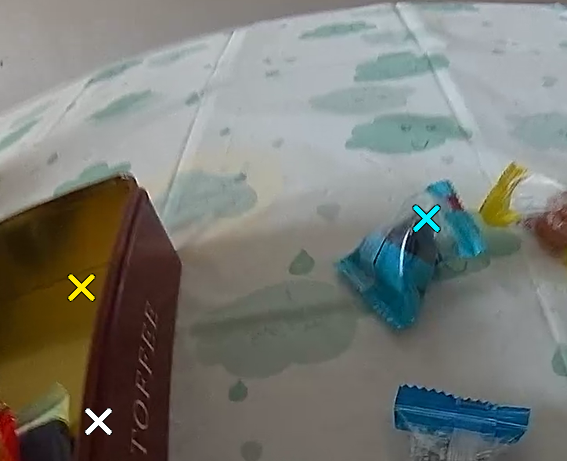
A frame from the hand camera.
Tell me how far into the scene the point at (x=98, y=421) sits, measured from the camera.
120 millimetres
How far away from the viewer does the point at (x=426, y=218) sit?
175 millimetres
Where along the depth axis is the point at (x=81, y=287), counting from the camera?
235 millimetres
